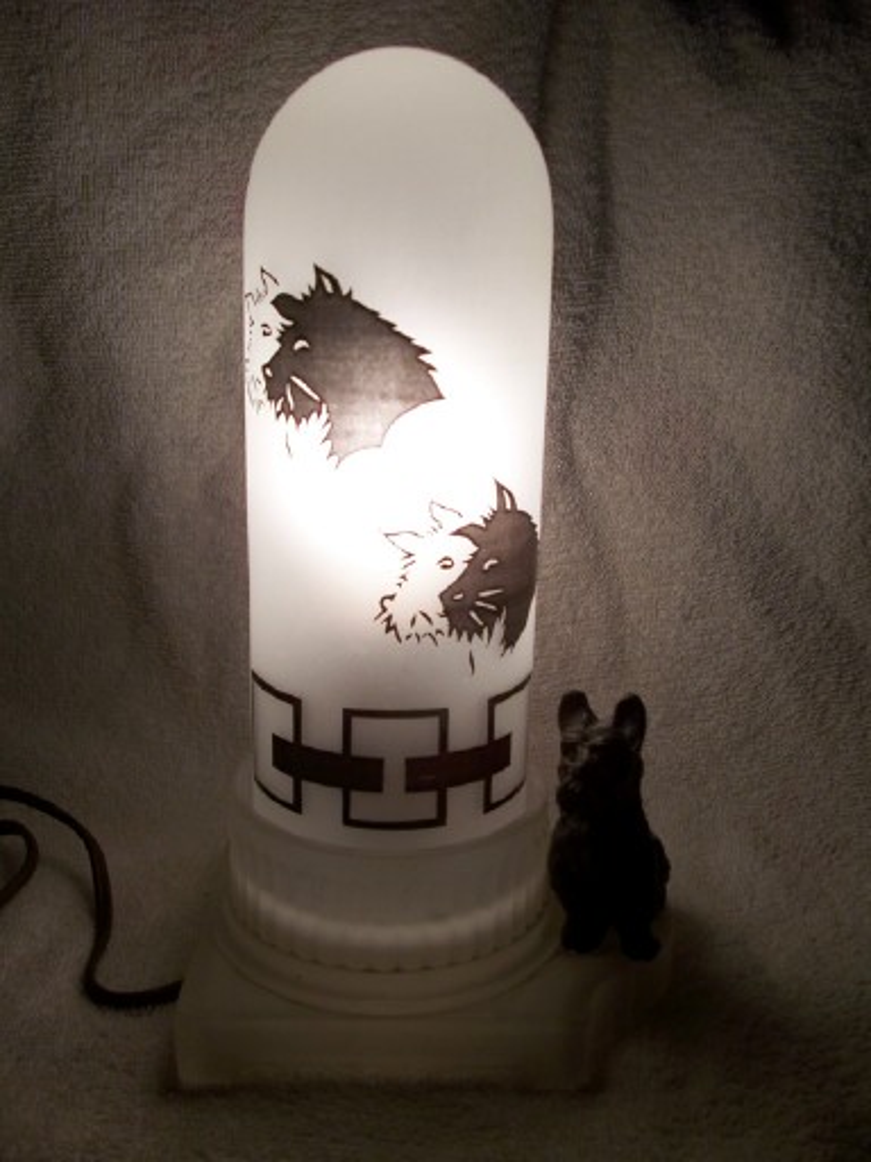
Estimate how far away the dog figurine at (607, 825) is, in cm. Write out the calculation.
Edge pixels: (640, 698), (623, 952)
True span ≈ 8.1 cm
Span in the image = √((640 - 623)² + (952 - 698)²) = 255 px
Focal length ≈ 1170 px
Depth = focal length × true span / span in the image = 1170 × 8.1 / 255 = 37.2 cm
